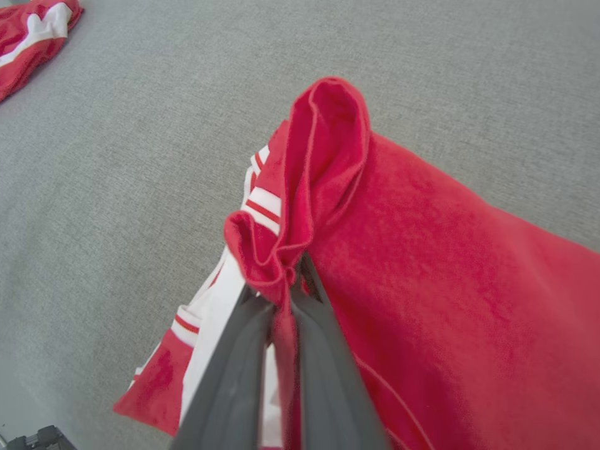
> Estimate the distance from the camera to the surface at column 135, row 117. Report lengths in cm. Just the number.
25.4
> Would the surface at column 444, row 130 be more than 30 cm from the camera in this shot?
nope
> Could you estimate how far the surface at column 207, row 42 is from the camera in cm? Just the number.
27.6
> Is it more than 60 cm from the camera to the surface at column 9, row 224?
nope
